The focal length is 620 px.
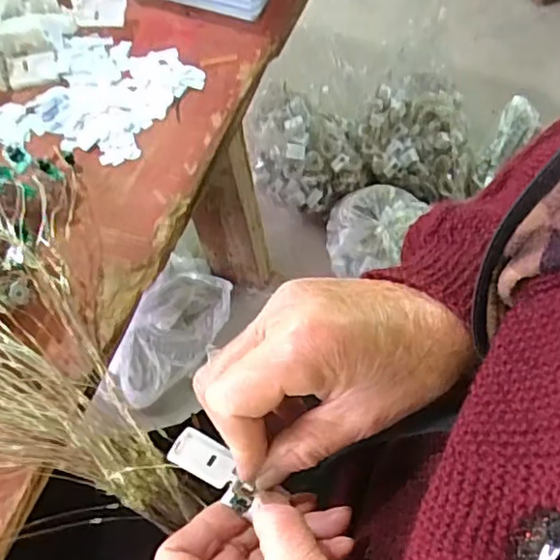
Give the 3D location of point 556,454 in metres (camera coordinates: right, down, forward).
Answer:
(0.084, 0.052, 0.171)

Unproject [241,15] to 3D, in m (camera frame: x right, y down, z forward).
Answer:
(-0.019, -0.152, 0.417)

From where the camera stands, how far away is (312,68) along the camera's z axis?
103.1cm

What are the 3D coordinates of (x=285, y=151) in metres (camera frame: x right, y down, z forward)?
(0.015, -0.173, 0.945)

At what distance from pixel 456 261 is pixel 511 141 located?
2.508ft

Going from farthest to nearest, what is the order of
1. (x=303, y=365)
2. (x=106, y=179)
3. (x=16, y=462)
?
1. (x=106, y=179)
2. (x=16, y=462)
3. (x=303, y=365)

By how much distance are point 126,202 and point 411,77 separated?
0.755m

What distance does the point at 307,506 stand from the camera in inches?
10.70

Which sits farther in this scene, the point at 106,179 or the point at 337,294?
the point at 106,179

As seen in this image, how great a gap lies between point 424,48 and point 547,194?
0.829m

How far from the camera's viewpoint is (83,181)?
1.162ft

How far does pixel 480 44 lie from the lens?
1.201 metres

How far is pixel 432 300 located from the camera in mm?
258

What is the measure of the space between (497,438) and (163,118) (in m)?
0.267

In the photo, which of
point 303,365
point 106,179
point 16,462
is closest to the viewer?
point 303,365

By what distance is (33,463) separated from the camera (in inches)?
10.50

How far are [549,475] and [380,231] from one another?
2.379 feet

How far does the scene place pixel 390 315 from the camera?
9.78 inches

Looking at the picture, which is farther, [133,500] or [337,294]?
[133,500]

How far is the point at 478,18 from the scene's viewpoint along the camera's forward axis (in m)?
1.251

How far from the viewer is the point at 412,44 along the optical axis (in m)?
0.953

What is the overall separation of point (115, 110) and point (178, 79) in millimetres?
40
